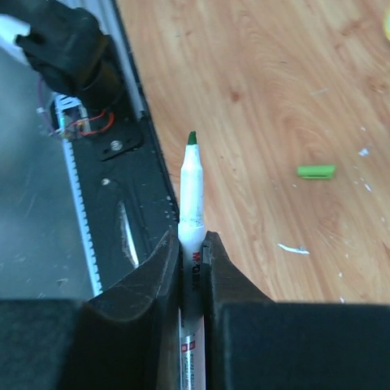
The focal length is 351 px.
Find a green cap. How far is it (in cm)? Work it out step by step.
Location: (316, 171)
Opposite edges: (296, 172), (334, 172)
Size in pixels = 334 - 296 = 38 px
True size ≈ 4.1 cm
Depth = focal length × true size / size in pixels = 351 × 4.1 / 38 = 37.9 cm
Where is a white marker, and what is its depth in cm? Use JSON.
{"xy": [192, 191], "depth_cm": 12.3}
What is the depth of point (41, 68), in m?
0.379
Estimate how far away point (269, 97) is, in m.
0.442
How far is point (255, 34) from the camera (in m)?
0.473
